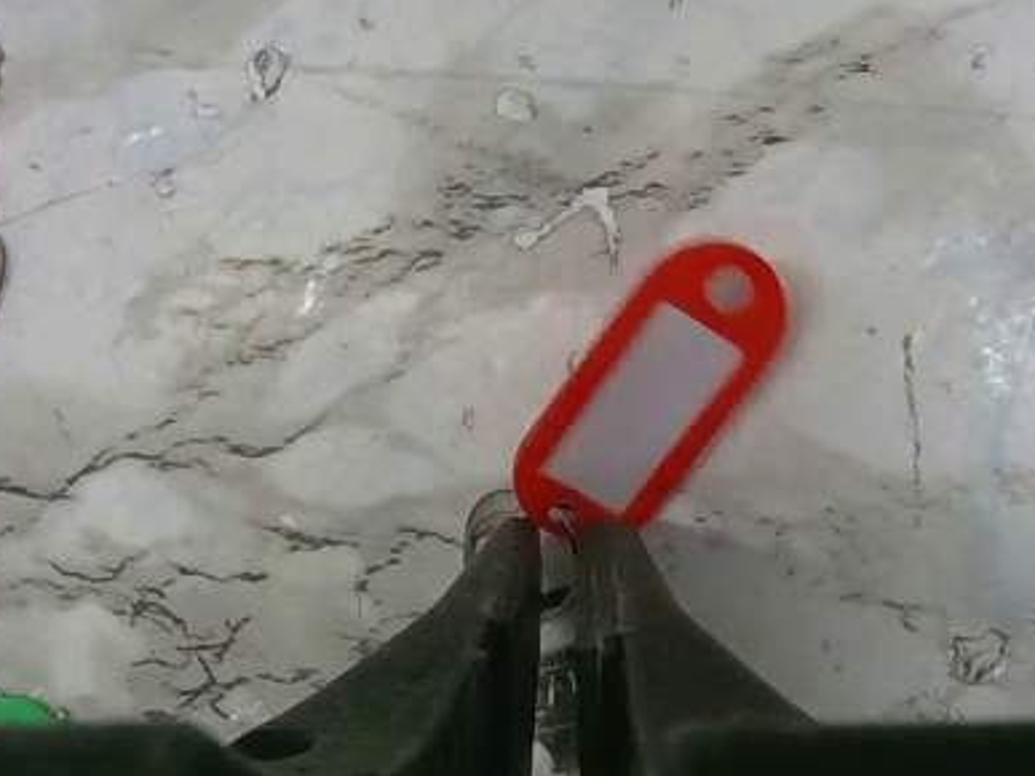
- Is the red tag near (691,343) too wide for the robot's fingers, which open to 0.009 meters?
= yes
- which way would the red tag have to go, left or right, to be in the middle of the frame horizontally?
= left
